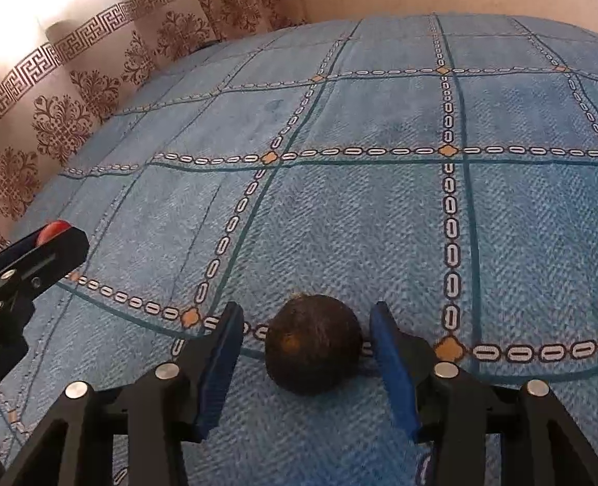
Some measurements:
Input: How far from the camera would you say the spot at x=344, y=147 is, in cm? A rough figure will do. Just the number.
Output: 21
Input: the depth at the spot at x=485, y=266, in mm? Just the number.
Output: 129
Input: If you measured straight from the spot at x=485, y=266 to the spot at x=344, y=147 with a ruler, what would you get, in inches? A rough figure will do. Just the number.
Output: 5
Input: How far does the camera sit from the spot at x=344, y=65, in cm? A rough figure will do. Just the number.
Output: 30
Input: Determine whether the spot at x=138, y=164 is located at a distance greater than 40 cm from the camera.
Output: No
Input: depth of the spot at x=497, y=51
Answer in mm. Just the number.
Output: 248
